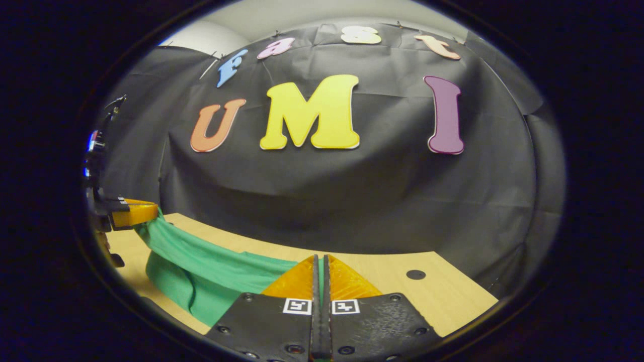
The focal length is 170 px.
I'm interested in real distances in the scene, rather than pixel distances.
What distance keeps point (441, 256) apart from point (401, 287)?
10.65 inches

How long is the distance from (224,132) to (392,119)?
0.64 meters

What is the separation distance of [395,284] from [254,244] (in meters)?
0.45

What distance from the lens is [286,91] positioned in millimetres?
504

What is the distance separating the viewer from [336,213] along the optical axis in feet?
1.59

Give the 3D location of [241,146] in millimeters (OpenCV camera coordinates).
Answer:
(-309, -170, 535)

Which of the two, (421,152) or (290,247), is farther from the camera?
(290,247)

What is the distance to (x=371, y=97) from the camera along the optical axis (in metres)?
0.42

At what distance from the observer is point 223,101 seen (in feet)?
1.92

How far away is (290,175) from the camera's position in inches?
19.63

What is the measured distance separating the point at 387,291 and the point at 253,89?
0.93 metres

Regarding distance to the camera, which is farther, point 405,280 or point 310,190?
point 310,190

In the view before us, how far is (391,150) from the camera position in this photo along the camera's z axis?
1.382 ft

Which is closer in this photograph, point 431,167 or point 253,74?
point 431,167

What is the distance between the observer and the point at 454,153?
1.199 ft

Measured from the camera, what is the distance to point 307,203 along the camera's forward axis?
0.50m

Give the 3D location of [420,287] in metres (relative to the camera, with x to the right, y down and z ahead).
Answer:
(0.220, 0.264, 0.243)
